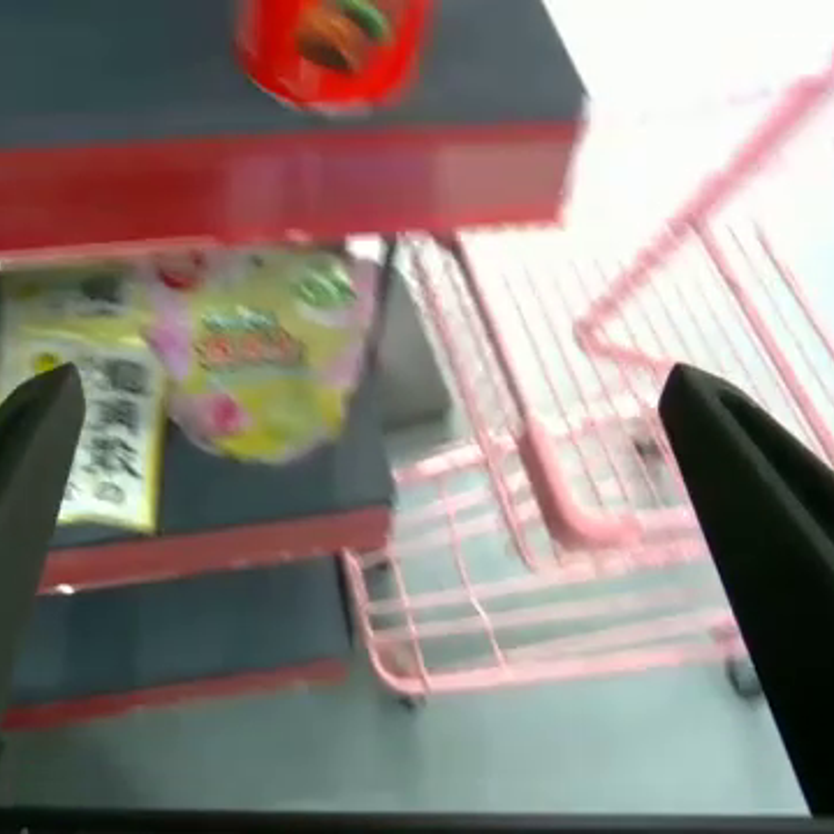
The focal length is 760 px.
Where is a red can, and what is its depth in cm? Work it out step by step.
Pixel: (330, 49)
Endpoints: (242, 55), (418, 55)
Span in the image = 418 - 242 = 176 px
Physical span ~ 6.0 cm
Distance = focal length * physical span / span in the image = 760 * 6.0 / 176 = 25.9 cm
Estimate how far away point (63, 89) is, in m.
0.26
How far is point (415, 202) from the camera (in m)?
0.28
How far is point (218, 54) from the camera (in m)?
0.27
